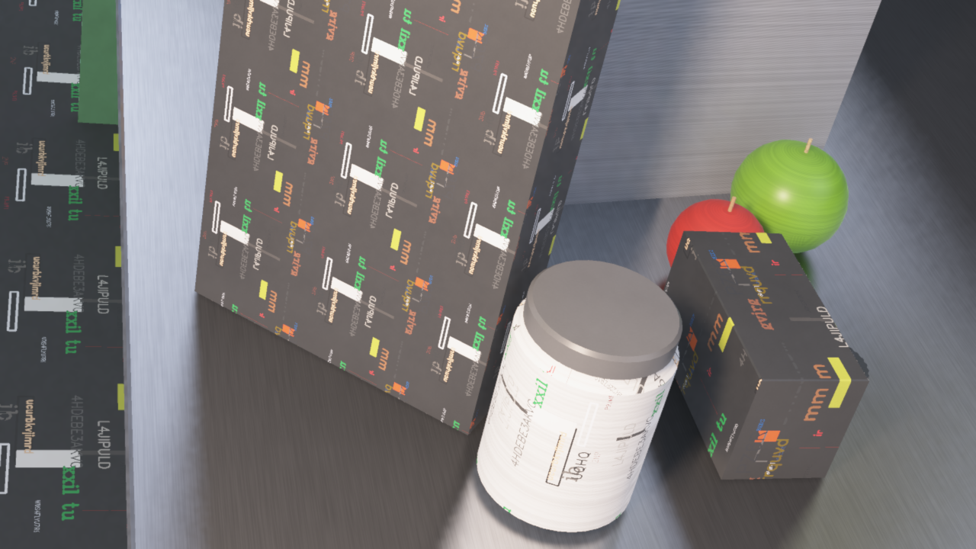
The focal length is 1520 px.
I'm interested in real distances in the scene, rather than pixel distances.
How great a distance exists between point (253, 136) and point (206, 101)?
256 mm

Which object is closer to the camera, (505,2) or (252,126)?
(505,2)

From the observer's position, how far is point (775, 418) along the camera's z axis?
82.0 centimetres

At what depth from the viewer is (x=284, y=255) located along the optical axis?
2.735 ft

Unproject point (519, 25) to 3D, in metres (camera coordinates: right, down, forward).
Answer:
(0.014, -0.113, 0.694)

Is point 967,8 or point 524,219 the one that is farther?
point 967,8

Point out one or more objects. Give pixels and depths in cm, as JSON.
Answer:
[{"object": "jar", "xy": [579, 395], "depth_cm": 72.5}]

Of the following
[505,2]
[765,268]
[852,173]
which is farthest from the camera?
[852,173]

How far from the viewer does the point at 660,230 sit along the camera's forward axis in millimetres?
1029

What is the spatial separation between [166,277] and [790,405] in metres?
0.364

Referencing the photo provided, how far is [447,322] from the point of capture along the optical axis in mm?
799

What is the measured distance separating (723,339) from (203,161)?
1.194ft

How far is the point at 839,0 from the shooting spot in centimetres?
100.7

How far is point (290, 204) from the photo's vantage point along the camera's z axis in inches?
32.03

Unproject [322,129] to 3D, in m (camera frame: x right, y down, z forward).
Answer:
(-0.085, -0.074, 0.779)

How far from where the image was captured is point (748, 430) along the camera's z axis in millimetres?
821

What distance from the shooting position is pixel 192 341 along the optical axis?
0.849 meters

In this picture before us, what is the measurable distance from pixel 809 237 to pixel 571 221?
0.515 feet
